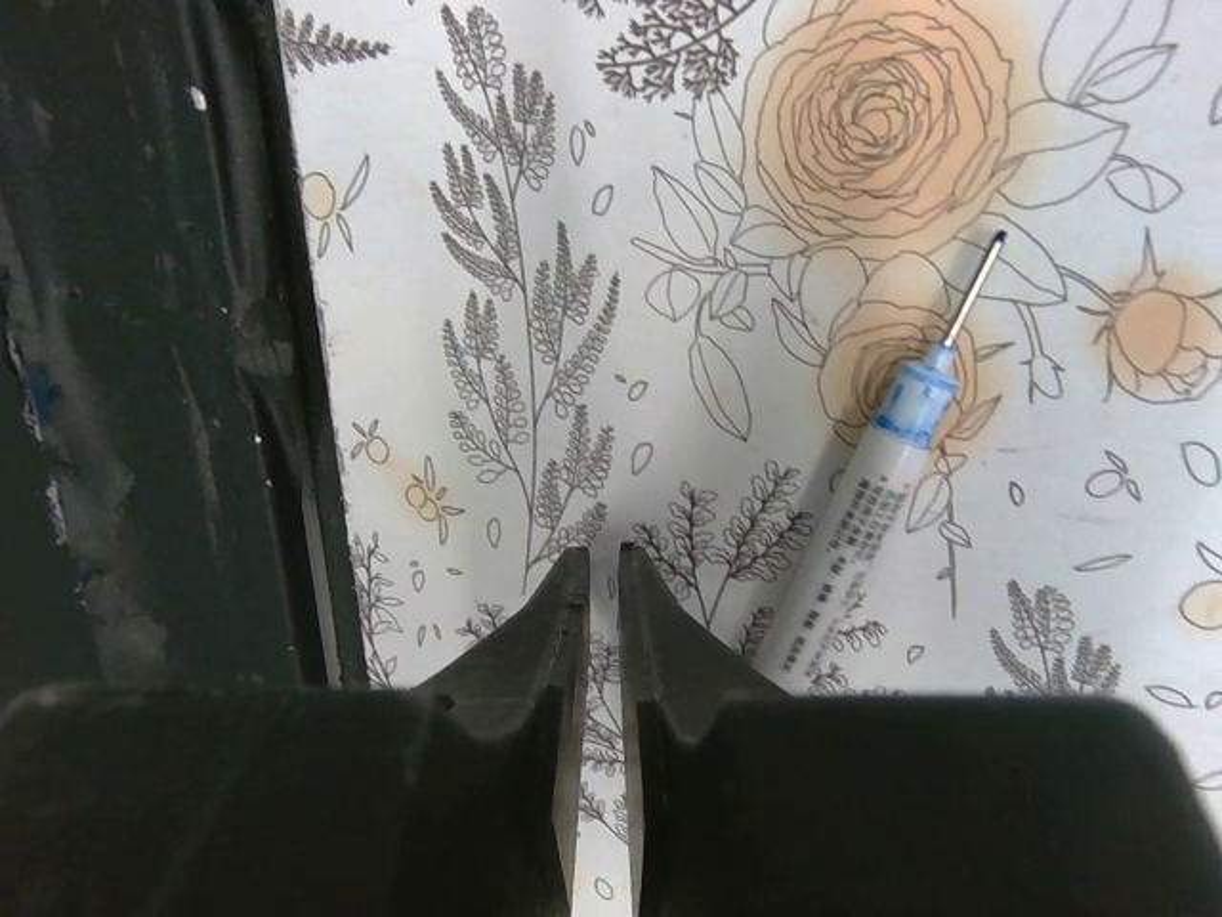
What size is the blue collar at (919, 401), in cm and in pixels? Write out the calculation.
Real span: about 1.3 cm
Edges: (900, 439), (935, 371)
Span in pixels = sqrt((935 - 900)^2 + (439 - 371)^2) = 76 px
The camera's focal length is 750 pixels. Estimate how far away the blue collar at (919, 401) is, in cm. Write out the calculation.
Depth = focal length * real span / span in pixels = 750 * 1.3 / 76 = 12.8 cm
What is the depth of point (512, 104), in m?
0.131
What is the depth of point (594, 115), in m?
0.128
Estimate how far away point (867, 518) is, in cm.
13.7
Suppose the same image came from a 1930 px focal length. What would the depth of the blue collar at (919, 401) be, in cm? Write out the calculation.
Depth = focal length * real span / span in pixels = 1930 * 1.3 / 76 = 33.0 cm
